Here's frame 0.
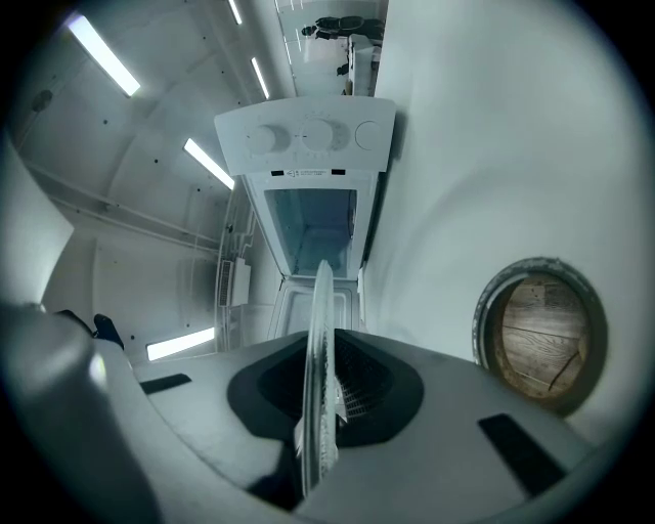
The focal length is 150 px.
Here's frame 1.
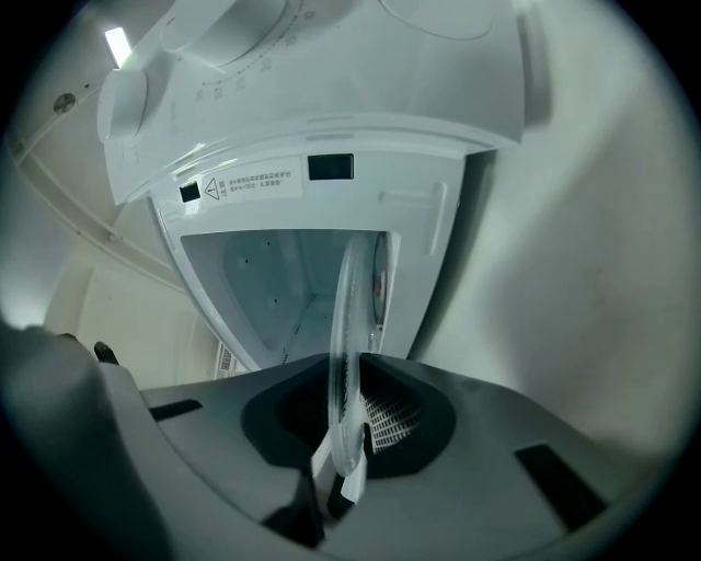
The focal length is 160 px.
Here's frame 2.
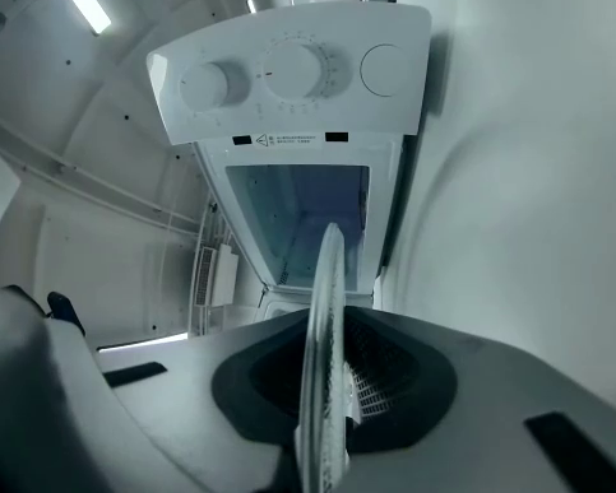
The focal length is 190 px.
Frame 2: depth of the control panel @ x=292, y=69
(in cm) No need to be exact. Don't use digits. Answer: nine centimetres
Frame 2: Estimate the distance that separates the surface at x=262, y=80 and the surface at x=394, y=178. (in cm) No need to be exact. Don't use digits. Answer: sixteen centimetres
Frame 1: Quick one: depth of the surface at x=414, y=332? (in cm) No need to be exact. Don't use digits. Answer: thirteen centimetres
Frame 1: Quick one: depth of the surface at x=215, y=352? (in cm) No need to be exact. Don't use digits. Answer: two hundred twenty-five centimetres
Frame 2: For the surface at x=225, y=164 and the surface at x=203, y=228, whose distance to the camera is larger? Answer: the surface at x=203, y=228
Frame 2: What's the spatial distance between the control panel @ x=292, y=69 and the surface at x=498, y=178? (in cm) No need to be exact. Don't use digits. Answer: thirteen centimetres
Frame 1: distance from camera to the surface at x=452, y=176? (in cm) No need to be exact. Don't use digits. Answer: six centimetres
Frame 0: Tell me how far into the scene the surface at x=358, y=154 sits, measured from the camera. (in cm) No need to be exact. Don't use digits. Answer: eighteen centimetres
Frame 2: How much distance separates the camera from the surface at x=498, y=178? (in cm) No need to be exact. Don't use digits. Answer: six centimetres
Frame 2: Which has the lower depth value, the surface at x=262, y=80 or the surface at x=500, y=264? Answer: the surface at x=500, y=264
